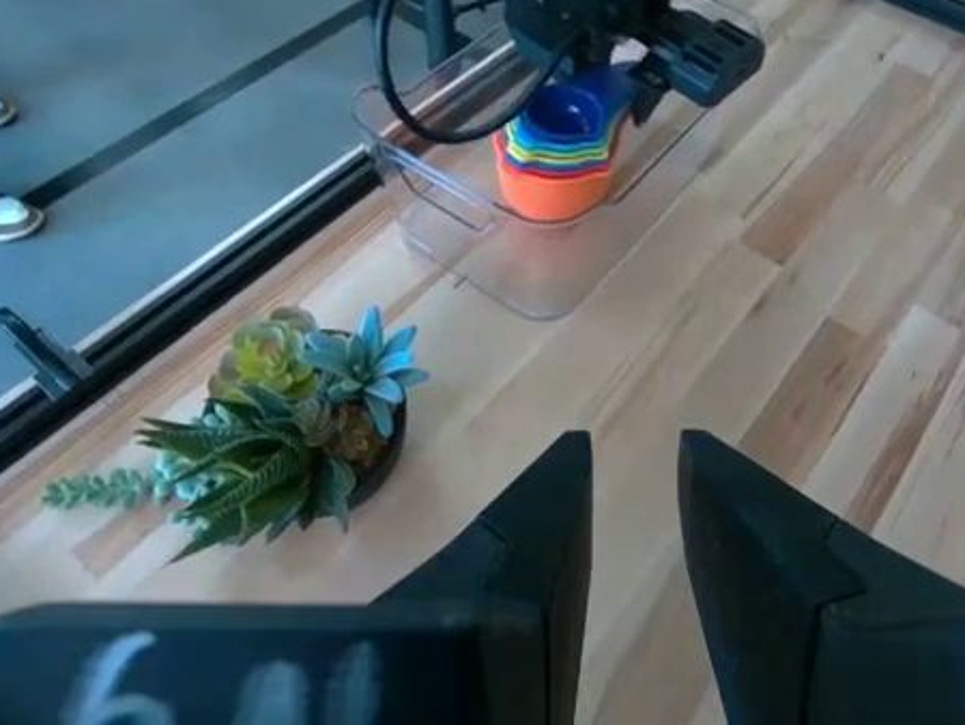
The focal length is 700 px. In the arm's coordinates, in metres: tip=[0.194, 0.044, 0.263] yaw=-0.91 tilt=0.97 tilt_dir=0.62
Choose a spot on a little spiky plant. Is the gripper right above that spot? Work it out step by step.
Little spiky plant: pixel (366, 360)
Spot straight below the gripper: (567, 719)
Offset right in the picture ≈ -0.103 m
Offset up in the picture ≈ 0.141 m
Picture right, in the arm's axes = (cos(yaw), sin(yaw)) = (cos(-0.91), sin(-0.91)) = (0.614, -0.790)
Picture up, in the arm's axes = (-sin(yaw), cos(yaw)) = (0.790, 0.614)
Move = offset right * picture right + offset up * picture up = -0.103 * (0.614, -0.790) + 0.141 * (0.790, 0.614) = (0.048, 0.168) m
New position = tip + move = (0.194, 0.044) + (0.048, 0.168) = (0.242, 0.212) m
Distance to move = sqrt(0.048^2 + 0.168^2) = 0.175 m
Lined up (within 0.02 m)? 0.175 >= 0.02, so no
